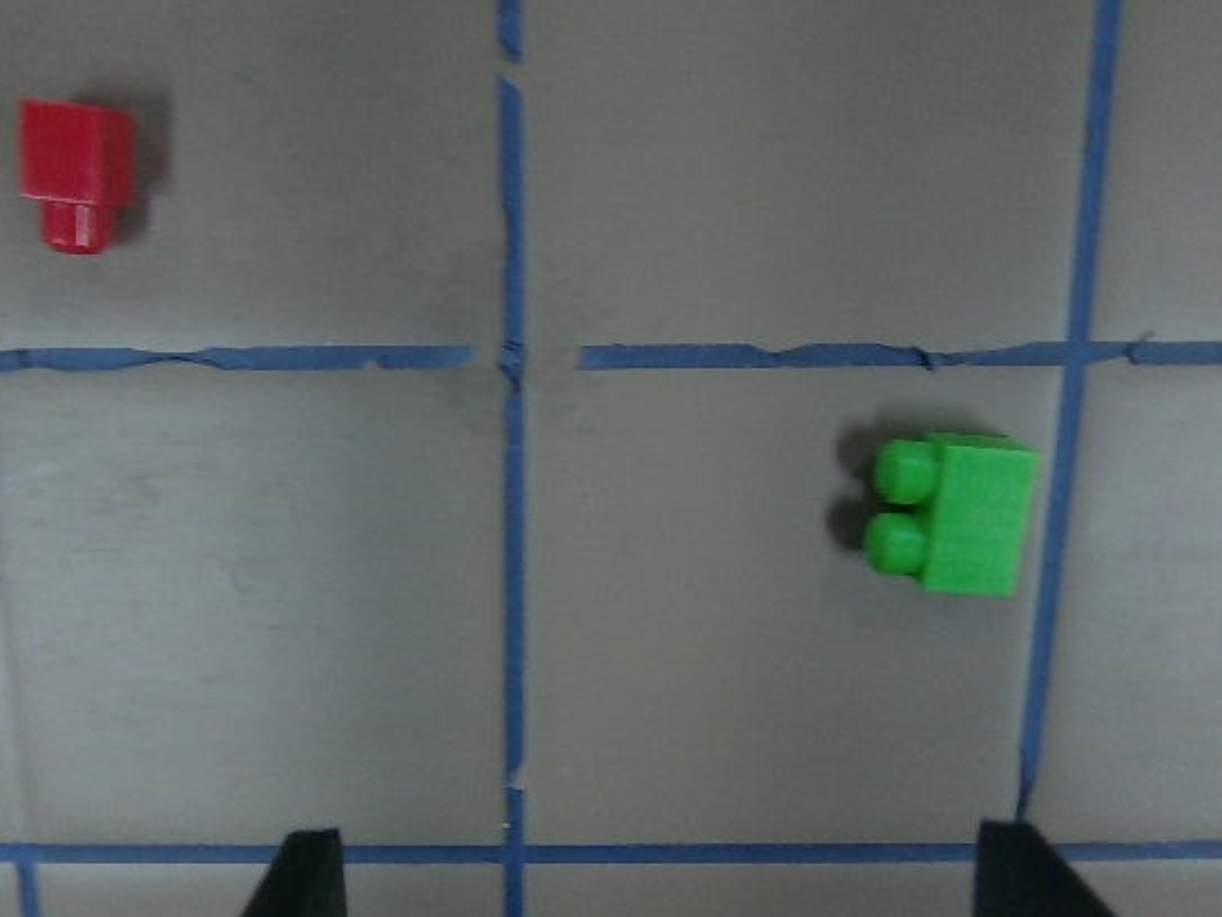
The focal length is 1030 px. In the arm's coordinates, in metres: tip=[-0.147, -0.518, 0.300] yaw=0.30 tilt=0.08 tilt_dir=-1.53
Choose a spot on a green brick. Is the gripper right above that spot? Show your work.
Green brick: pixel (966, 487)
Going straight down, the gripper lands at: (621, 493)
Error right in the image ≈ 0.139 m
Error up in the image ≈ 0.007 m
Image right, in the arm's axes = (cos(yaw), sin(yaw)) = (cos(0.30), sin(0.30)) = (0.955, 0.296)
Image up, in the arm's axes = (-sin(yaw), cos(yaw)) = (-0.296, 0.955)
Move = error right * image right + error up * image up = 0.139 * (0.955, 0.296) + 0.007 * (-0.296, 0.955) = (0.131, 0.048) m
Goal = tip + move = (-0.147, -0.518) + (0.131, 0.048) = (-0.016, -0.470) m
Length of the move = sqrt(0.131^2 + 0.048^2) = 0.140 m
Lined up (within 0.02 m)? 0.140 >= 0.02, so no
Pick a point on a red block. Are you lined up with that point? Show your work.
Red block: pixel (74, 148)
Going straight down, the gripper lands at: (621, 493)
Error right in the image ≈ -0.210 m
Error up in the image ≈ 0.146 m
Image right, in the arm's axes = (cos(yaw), sin(yaw)) = (cos(0.30), sin(0.30)) = (0.955, 0.296)
Image up, in the arm's axes = (-sin(yaw), cos(yaw)) = (-0.296, 0.955)
Move = error right * image right + error up * image up = -0.210 * (0.955, 0.296) + 0.146 * (-0.296, 0.955) = (-0.244, 0.077) m
Goal = tip + move = (-0.147, -0.518) + (-0.244, 0.077) = (-0.391, -0.441) m
Length of the move = sqrt((-0.244)^2 + 0.077^2) = 0.256 m
Lined up (within 0.02 m)? 0.256 >= 0.02, so no
